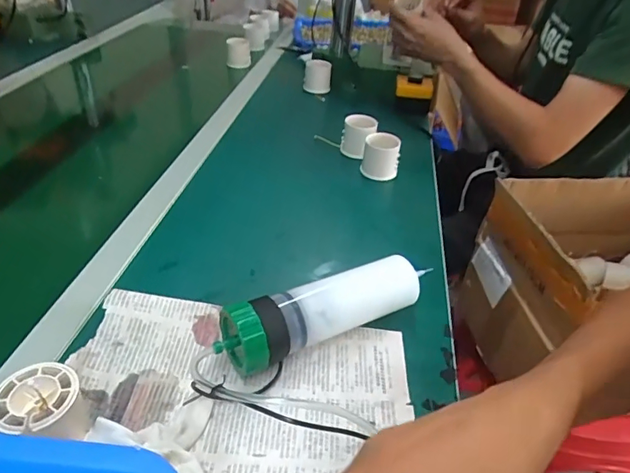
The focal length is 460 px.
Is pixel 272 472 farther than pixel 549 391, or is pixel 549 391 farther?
pixel 272 472

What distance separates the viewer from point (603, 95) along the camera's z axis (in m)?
0.723

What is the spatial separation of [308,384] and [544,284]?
0.381 m

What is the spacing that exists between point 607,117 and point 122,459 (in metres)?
0.844

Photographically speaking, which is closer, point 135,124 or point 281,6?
point 135,124

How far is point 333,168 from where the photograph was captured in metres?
0.733

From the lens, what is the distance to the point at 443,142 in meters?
2.360

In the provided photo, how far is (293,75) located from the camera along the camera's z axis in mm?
1032

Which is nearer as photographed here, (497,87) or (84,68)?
(497,87)

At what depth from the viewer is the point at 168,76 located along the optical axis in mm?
1490

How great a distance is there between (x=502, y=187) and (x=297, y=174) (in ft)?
1.039

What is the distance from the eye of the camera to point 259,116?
837 millimetres

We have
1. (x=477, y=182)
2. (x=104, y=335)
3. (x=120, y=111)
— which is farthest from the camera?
(x=120, y=111)

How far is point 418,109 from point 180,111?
101.0cm

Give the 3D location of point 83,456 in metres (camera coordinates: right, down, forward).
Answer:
(-0.124, 0.118, 0.249)

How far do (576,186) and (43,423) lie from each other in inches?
30.01

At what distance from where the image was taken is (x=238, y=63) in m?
1.055

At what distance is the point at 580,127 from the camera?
2.457ft

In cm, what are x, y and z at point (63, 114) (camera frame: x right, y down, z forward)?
(-68.3, -33.0, 125.7)

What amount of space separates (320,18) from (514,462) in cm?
127.5

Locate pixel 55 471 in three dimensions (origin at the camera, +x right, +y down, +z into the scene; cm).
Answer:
(-13.7, 12.4, 24.5)

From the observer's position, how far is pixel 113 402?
0.375 m

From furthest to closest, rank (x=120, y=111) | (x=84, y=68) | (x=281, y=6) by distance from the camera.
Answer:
(x=281, y=6), (x=120, y=111), (x=84, y=68)
